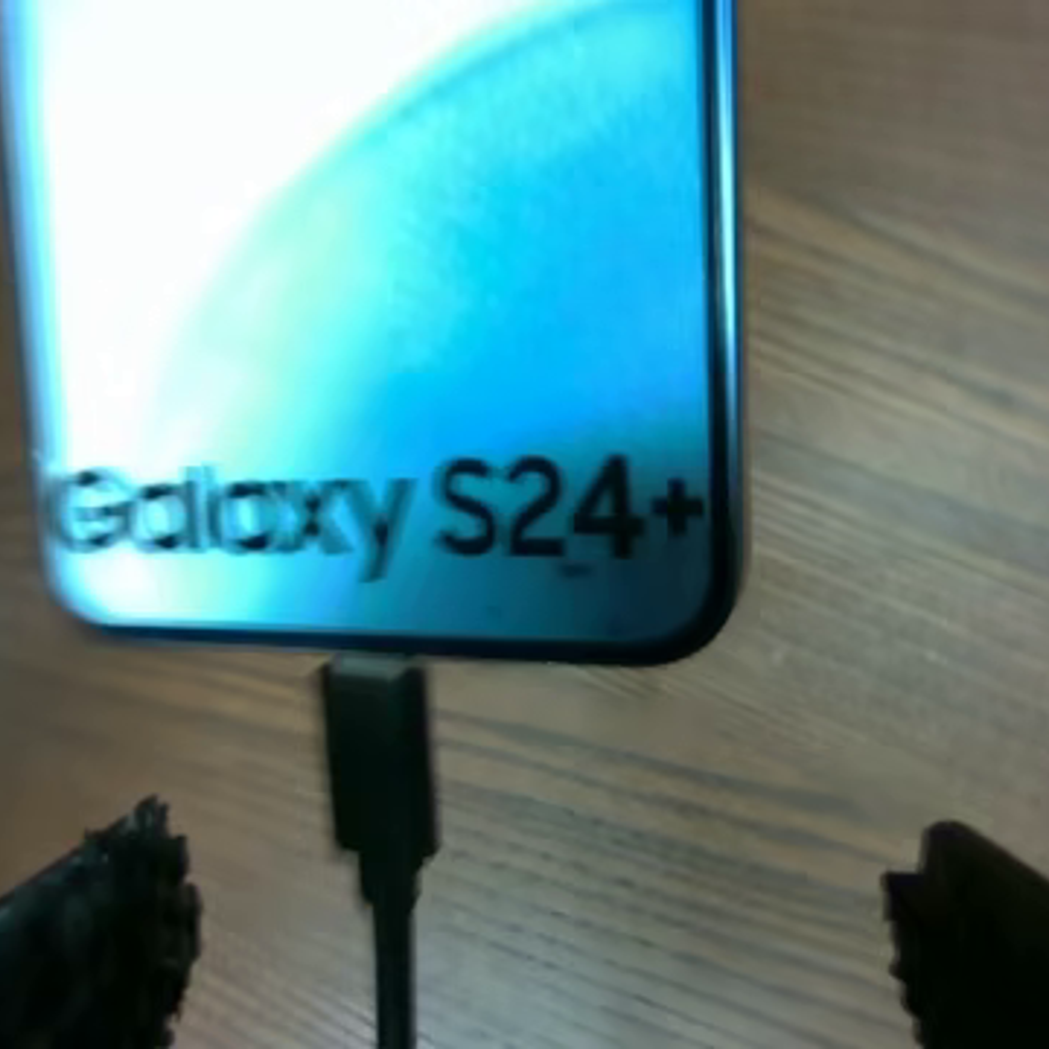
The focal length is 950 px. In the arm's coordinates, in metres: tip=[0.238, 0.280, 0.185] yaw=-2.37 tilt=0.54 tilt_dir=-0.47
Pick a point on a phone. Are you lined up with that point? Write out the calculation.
Phone: at (377, 202)
Spot straight below the gripper: (691, 692)
Error right in the picture ≈ -0.014 m
Error up in the picture ≈ 0.063 m
Picture right, in the arm's axes = (cos(yaw), sin(yaw)) = (cos(-2.37), sin(-2.37)) = (-0.717, -0.697)
Picture up, in the arm's axes = (-sin(yaw), cos(yaw)) = (0.697, -0.717)
Move = error right · picture right + error up · picture up = -0.014 · (-0.717, -0.697) + 0.063 · (0.697, -0.717) = (0.054, -0.035) m
Target = tip + move = (0.238, 0.280) + (0.054, -0.035) = (0.292, 0.245) m
Distance to move = √(0.054² + (-0.035)²) = 0.064 m
Lined up (within 0.02 m)? 0.064 ≥ 0.02, so no
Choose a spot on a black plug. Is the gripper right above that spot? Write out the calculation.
Black plug: at (377, 703)
Spot straight below the gripper: (691, 692)
Error right in the picture ≈ -0.019 m
Error up in the picture ≈ 0.016 m
Picture right, in the arm's axes = (cos(yaw), sin(yaw)) = (cos(-2.37), sin(-2.37)) = (-0.717, -0.697)
Picture up, in the arm's axes = (-sin(yaw), cos(yaw)) = (0.697, -0.717)
Move = error right · picture right + error up · picture up = -0.019 · (-0.717, -0.697) + 0.016 · (0.697, -0.717) = (0.025, 0.002) m
Target = tip + move = (0.238, 0.280) + (0.025, 0.002) = (0.263, 0.282) m
Distance to move = √(0.025² + 0.002²) = 0.025 m
Lined up (within 0.02 m)? 0.025 ≥ 0.02, so no
